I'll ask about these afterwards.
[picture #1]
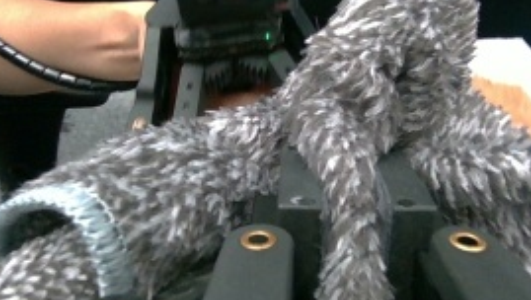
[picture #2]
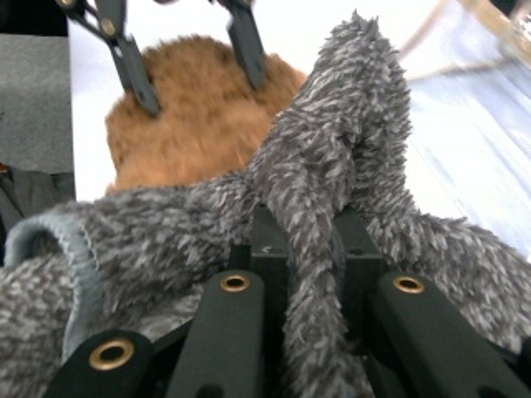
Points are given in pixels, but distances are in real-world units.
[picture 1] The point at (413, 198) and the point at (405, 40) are thirty-six millimetres apart.
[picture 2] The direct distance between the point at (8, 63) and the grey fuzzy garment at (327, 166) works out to one thousand six hundred fifty-three millimetres.
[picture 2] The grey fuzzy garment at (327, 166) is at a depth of ninety-two millimetres.
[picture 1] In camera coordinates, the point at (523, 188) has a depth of eighty-four millimetres.
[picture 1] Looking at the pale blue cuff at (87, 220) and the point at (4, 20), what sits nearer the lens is the pale blue cuff at (87, 220).
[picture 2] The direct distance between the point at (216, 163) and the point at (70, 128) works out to one thousand two hundred seven millimetres.
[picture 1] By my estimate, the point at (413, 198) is seventy-five millimetres from the camera.
